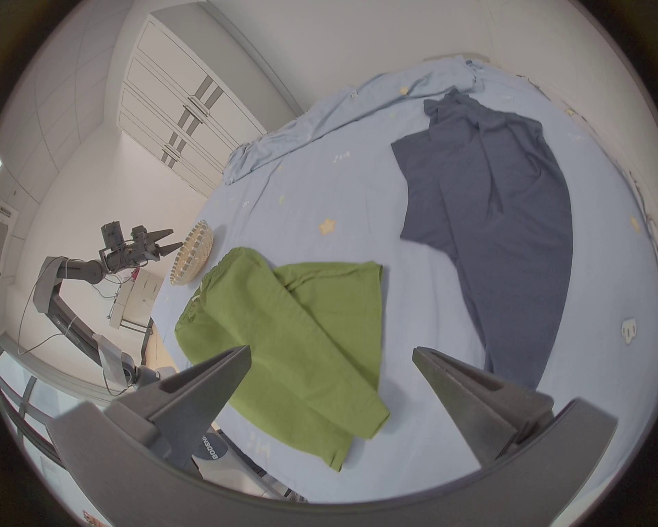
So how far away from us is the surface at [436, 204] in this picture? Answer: Its depth is about 0.226m.
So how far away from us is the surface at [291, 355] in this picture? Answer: Its depth is about 0.224m.
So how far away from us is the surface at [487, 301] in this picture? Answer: Its depth is about 0.139m.
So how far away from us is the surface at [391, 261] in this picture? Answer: Its depth is about 0.233m.
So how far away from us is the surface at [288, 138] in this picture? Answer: Its depth is about 0.660m.
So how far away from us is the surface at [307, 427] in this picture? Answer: Its depth is about 0.167m.
